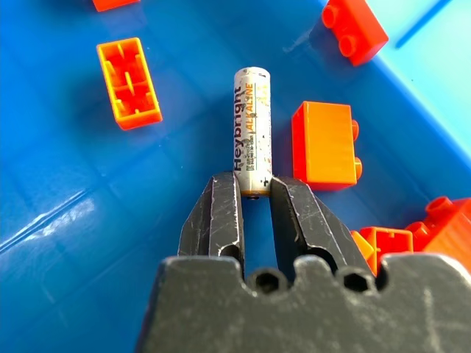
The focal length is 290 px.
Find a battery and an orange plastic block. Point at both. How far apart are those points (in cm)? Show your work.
Battery: pixel (252, 110), depth ~ 11.3 cm
Orange plastic block: pixel (133, 98), depth ~ 11.8 cm
Gap in the image plane ~ 4.9 cm
Depth gap = 11.8 - 11.3 = 0.5 cm
Total distance = sqrt(gap in the image plane**2 + depth gap**2) = sqrt(4.9**2 + 0.5**2) = 4.9 cm
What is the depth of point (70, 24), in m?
0.135
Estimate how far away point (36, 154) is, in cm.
11.9
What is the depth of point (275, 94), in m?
0.135
